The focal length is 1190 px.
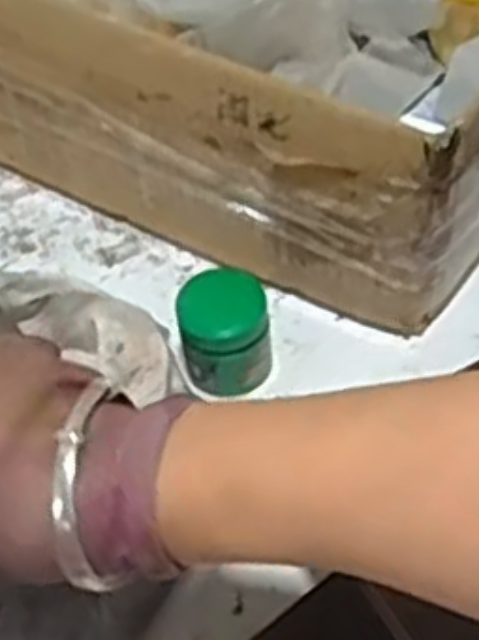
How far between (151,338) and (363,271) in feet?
0.33

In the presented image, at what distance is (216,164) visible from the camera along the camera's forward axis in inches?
21.21

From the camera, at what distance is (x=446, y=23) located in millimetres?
574

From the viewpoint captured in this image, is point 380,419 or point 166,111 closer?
point 380,419

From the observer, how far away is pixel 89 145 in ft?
1.93

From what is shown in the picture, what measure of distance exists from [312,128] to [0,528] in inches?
8.73

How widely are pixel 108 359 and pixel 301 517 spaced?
8.85 inches

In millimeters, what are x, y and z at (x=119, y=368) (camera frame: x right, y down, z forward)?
(-53, 21, 520)

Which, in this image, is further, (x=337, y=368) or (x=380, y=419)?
(x=337, y=368)

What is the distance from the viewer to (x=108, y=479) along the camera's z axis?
34.4cm

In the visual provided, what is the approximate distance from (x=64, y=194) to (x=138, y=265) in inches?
2.51

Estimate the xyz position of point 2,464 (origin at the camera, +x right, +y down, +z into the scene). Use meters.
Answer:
(-0.070, 0.043, 0.349)

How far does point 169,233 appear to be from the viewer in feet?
1.98

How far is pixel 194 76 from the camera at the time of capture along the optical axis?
1.676 feet

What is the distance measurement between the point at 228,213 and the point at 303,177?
0.187 ft

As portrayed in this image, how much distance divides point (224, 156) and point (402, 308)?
0.352 ft

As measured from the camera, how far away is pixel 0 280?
0.55 metres

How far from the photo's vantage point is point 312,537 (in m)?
0.31

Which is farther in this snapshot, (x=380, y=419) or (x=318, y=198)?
(x=318, y=198)

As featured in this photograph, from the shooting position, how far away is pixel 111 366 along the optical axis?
1.706ft

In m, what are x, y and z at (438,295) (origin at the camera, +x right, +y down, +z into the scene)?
(0.092, -0.011, 0.553)
